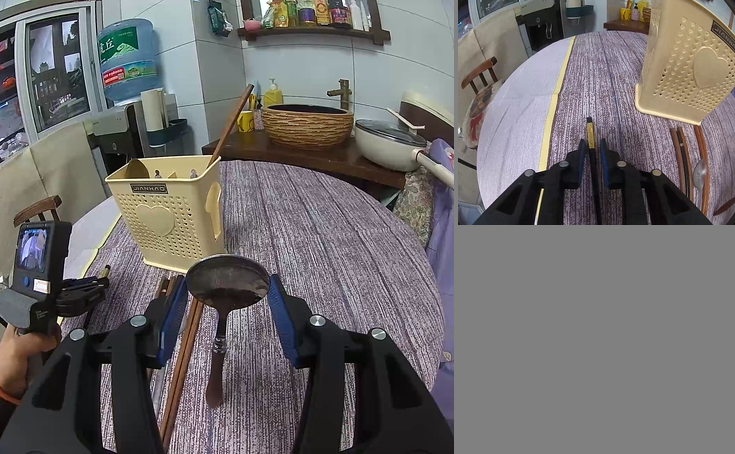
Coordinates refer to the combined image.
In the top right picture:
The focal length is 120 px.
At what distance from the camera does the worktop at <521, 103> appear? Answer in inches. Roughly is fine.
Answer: 6 inches.
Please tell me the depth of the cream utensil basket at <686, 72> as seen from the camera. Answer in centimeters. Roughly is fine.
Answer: 8 centimeters.
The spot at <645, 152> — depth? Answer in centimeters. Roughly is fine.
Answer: 12 centimeters.
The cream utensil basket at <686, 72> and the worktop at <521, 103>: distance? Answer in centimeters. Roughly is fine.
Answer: 23 centimeters.
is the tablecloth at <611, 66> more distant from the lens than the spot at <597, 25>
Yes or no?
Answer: No.
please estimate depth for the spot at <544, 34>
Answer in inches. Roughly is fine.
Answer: 21 inches.
